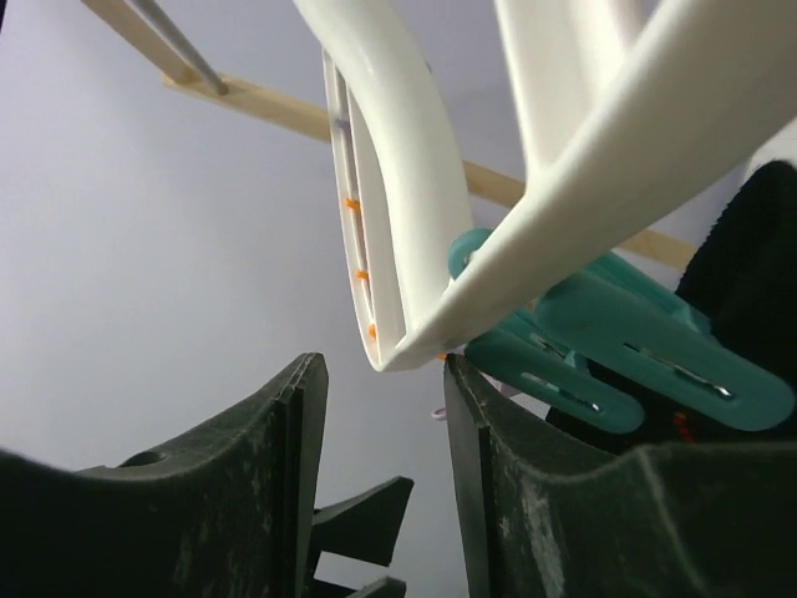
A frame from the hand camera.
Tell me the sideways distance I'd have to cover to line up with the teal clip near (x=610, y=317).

Right 6.0 centimetres.

